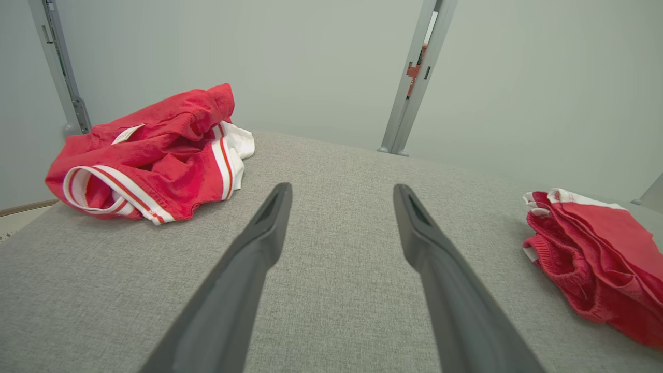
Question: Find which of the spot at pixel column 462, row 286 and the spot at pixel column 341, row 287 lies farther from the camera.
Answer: the spot at pixel column 341, row 287

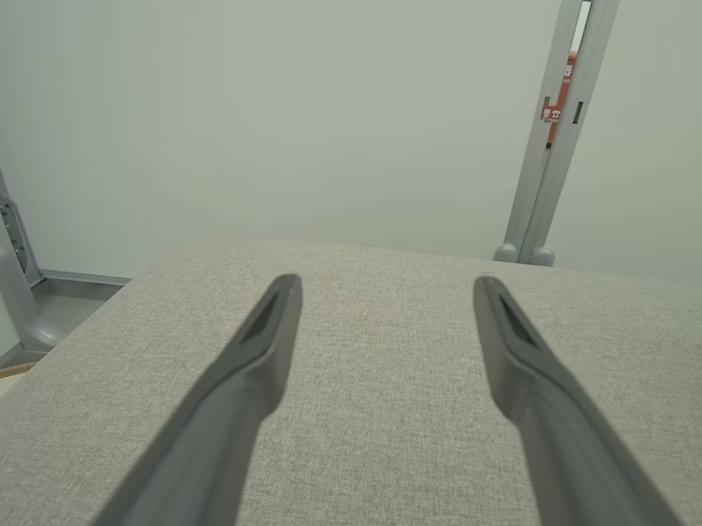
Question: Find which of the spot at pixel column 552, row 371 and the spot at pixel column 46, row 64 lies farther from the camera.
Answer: the spot at pixel column 46, row 64

